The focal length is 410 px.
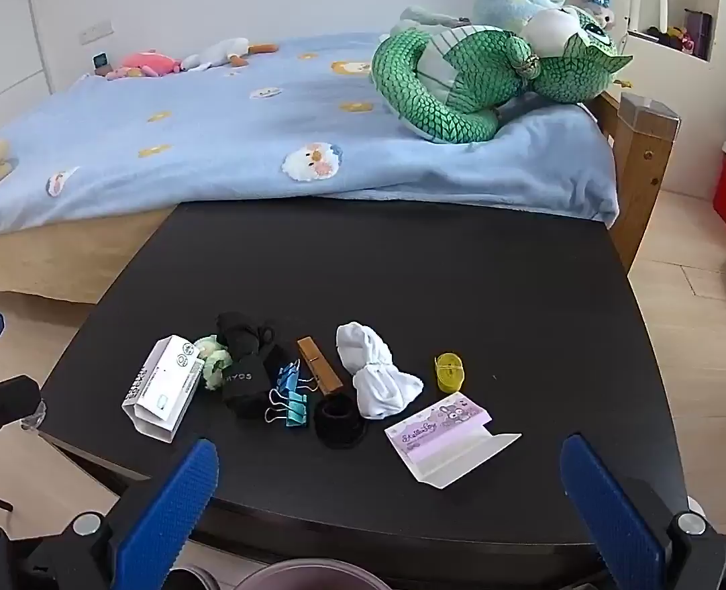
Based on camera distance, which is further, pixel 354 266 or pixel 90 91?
pixel 90 91

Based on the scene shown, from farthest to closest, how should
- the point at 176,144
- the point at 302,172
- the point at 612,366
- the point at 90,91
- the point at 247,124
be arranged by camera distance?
the point at 90,91
the point at 247,124
the point at 176,144
the point at 302,172
the point at 612,366

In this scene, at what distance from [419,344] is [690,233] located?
1.319 metres

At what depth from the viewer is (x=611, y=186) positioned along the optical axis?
0.430 meters

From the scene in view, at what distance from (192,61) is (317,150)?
1303 mm

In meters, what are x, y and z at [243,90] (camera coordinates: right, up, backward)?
(-0.319, 0.540, -0.962)

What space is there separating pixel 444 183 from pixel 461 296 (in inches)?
7.03

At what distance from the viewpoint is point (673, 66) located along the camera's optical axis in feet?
3.186

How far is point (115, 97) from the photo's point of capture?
117.3cm

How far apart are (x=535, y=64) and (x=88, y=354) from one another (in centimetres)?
64.0

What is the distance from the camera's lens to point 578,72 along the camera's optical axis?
458 mm

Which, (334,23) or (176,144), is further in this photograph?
(334,23)

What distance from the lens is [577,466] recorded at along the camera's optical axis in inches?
3.52

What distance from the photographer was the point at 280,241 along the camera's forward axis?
1.533ft

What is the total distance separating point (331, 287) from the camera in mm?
401

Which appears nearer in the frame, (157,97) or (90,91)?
(157,97)

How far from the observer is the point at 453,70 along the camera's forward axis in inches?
19.97

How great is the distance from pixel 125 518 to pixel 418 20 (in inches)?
34.49

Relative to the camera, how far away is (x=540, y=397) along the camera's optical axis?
29.0 centimetres

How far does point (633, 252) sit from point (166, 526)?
0.589 m

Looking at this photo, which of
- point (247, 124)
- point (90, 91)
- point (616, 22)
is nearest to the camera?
point (247, 124)

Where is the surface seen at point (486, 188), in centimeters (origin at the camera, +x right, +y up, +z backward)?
(15.0, 13.3, -48.3)

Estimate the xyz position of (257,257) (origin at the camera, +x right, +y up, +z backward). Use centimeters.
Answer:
(-11.7, 4.2, -44.9)
